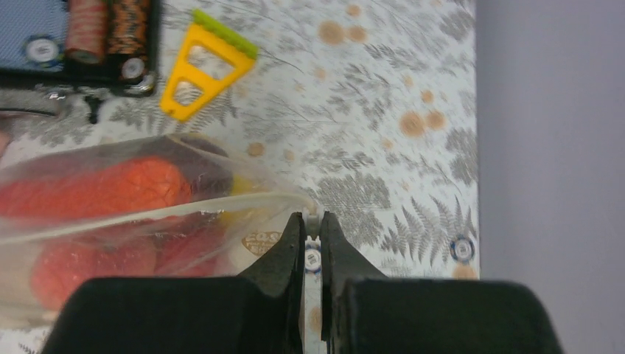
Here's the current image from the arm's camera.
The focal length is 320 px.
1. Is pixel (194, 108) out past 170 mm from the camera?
yes
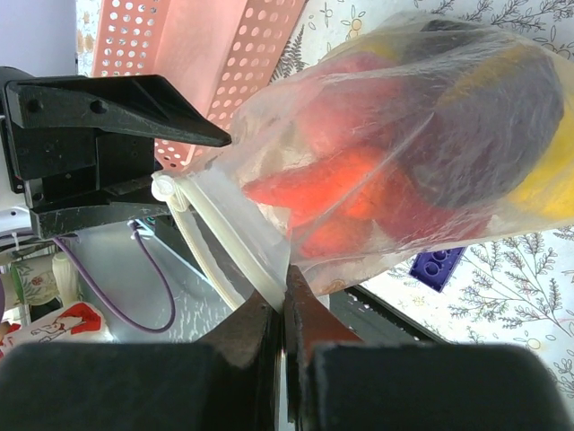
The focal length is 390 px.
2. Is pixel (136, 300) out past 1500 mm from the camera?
no
